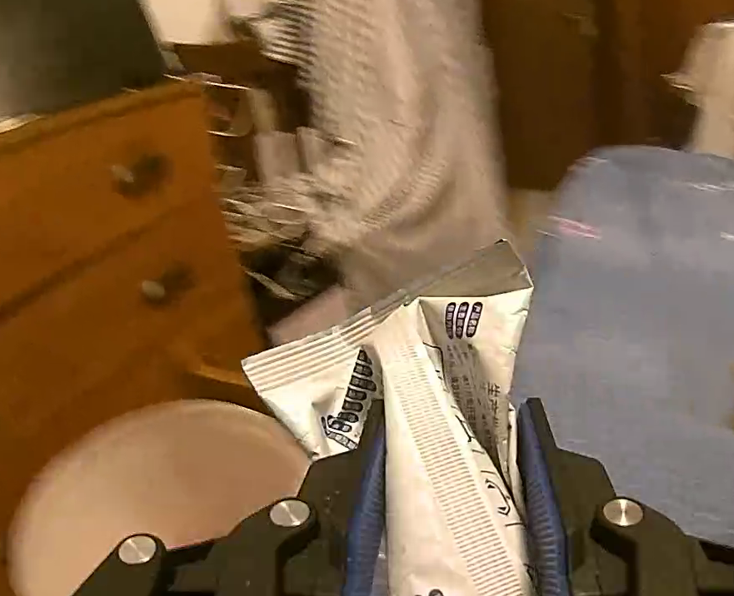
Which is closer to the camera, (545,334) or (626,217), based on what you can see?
(545,334)

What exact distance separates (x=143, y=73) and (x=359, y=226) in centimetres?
61.5

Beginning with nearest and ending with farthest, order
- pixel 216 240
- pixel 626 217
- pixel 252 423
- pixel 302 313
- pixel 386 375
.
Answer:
pixel 386 375 < pixel 252 423 < pixel 626 217 < pixel 216 240 < pixel 302 313

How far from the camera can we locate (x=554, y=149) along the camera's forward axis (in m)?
2.517

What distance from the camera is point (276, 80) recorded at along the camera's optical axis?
1.457 metres

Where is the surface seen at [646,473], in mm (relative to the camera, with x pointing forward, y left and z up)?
(293, -184, -121)

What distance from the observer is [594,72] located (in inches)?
88.80

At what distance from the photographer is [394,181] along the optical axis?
1304mm

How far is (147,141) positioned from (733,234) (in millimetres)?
925

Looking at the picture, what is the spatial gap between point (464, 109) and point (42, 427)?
1.601 meters

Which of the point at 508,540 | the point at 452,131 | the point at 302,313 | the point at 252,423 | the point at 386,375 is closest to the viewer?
the point at 508,540

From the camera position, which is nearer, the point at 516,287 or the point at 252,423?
the point at 516,287

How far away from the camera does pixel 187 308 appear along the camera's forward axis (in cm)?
85.8

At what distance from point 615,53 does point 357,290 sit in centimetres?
160.3

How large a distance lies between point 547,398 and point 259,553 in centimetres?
35.7

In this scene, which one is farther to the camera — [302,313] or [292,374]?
[302,313]

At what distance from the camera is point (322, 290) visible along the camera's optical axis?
1.131m

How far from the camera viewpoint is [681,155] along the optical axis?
1071 mm

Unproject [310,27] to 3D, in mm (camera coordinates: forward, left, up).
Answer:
(1326, 191, 773)

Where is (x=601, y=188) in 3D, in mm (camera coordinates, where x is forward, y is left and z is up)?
(876, -437, 210)

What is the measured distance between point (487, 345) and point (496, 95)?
2714 mm

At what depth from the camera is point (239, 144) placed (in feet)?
4.361

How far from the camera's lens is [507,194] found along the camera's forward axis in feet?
8.493
